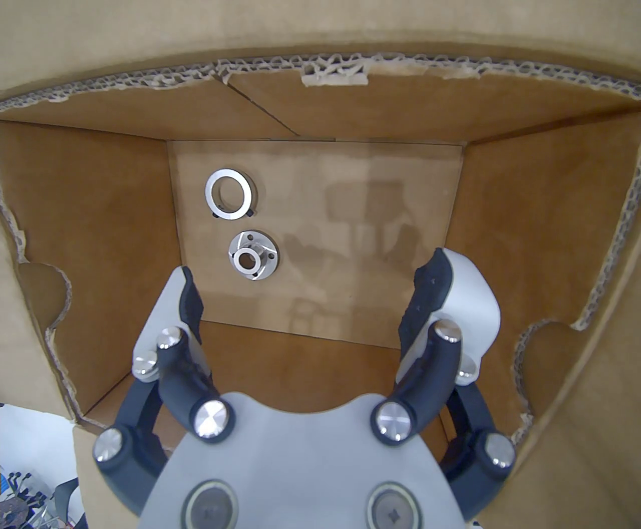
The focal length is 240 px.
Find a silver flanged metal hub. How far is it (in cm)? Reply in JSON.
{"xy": [265, 250], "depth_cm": 25.5}
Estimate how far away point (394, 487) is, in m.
0.047
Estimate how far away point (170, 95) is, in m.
0.098
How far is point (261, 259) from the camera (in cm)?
24.5
